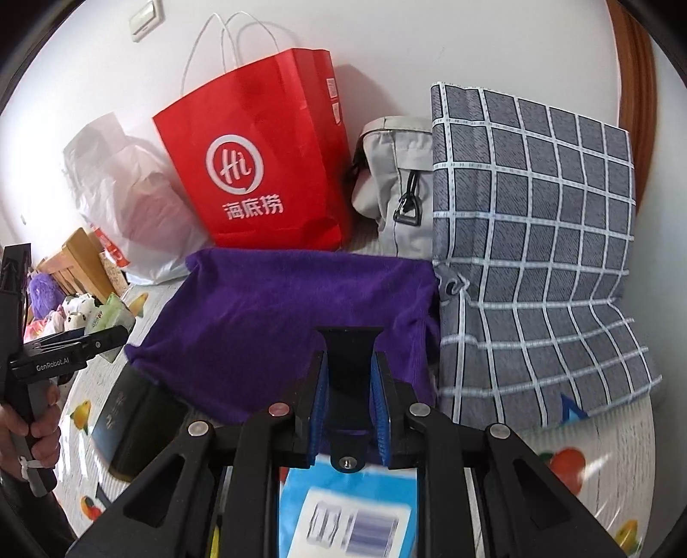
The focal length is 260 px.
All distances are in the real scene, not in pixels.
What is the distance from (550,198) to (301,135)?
26.1 cm

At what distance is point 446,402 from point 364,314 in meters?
0.127

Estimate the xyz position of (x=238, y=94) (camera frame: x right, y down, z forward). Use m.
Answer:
(-0.120, -0.216, 0.211)

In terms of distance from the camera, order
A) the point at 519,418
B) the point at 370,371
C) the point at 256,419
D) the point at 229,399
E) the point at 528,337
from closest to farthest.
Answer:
the point at 256,419 < the point at 370,371 < the point at 519,418 < the point at 528,337 < the point at 229,399

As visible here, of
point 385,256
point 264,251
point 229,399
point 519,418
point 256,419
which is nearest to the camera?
point 256,419

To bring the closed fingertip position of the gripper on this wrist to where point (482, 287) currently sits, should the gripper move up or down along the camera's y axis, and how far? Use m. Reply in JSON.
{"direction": "up", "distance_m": 0.041}

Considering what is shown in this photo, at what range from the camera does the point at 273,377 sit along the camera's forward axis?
0.249 meters

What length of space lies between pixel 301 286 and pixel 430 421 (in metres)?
0.275

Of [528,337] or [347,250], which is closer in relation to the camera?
[528,337]

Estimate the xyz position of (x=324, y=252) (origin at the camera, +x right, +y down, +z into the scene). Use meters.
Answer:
(-0.029, -0.047, 0.315)

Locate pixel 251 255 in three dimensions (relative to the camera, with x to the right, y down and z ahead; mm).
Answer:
(-135, -51, 347)

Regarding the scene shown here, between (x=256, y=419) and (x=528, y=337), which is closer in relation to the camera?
(x=256, y=419)

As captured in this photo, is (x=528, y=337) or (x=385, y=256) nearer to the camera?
(x=528, y=337)

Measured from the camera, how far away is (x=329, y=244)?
353 millimetres

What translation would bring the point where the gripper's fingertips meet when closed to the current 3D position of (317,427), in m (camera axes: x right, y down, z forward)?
(-0.011, 0.006, -0.055)

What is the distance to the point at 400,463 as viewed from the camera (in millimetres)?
61

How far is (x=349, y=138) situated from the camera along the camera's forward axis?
34.6 cm

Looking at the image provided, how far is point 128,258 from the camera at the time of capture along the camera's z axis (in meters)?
0.323

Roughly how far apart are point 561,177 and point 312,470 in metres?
0.319

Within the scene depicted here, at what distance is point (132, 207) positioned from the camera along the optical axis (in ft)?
0.939

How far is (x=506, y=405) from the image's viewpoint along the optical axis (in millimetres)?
169

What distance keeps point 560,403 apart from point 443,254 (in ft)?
0.555

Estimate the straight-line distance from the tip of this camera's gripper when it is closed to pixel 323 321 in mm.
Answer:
160

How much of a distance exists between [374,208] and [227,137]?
0.204 metres

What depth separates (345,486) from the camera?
127 mm

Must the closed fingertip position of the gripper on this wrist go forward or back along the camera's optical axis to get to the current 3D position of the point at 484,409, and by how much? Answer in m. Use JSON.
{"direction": "forward", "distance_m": 0.042}

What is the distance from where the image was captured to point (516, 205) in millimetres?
192
